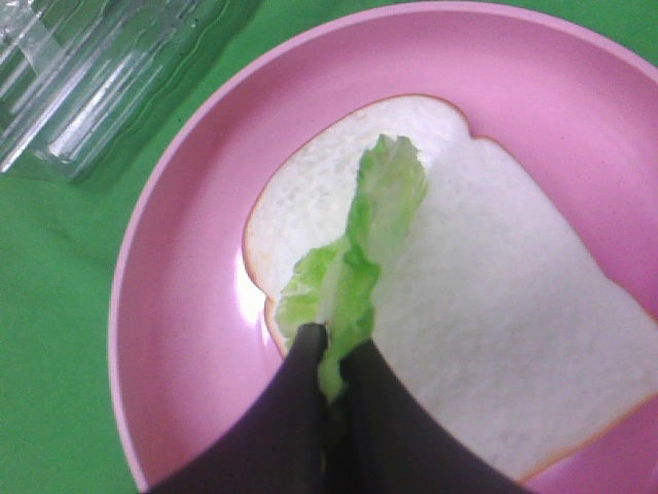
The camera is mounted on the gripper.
Of the bread slice at column 494, row 310 and the spot at pixel column 37, row 236, the more distant from the viewpoint is the spot at pixel column 37, row 236.
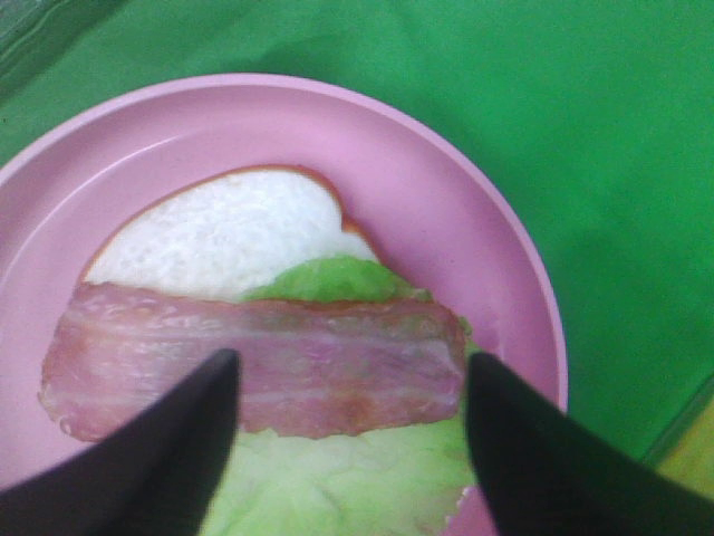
Of the spot at pixel column 613, row 37 and the pink plate at column 446, row 190, the more distant from the viewpoint is the spot at pixel column 613, row 37.
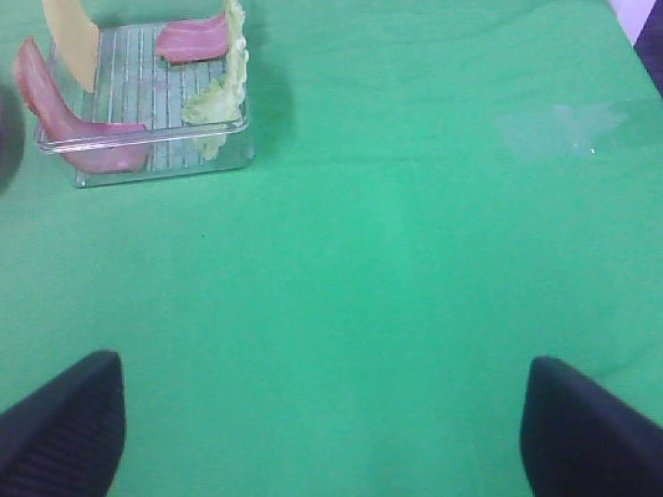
Of the cheese at column 69, row 22 and the spot at pixel column 137, row 481, the more distant from the viewpoint is the cheese at column 69, row 22.
